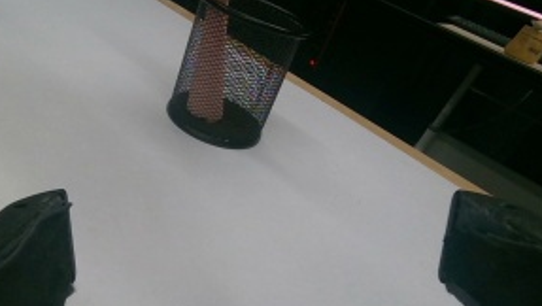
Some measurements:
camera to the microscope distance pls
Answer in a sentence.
The camera can't see the microscope from here.
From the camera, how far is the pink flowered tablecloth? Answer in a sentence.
This photo doesn't show any pink flowered tablecloth.
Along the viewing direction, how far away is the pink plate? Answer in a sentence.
This photo doesn't show any pink plate.
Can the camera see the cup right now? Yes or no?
yes
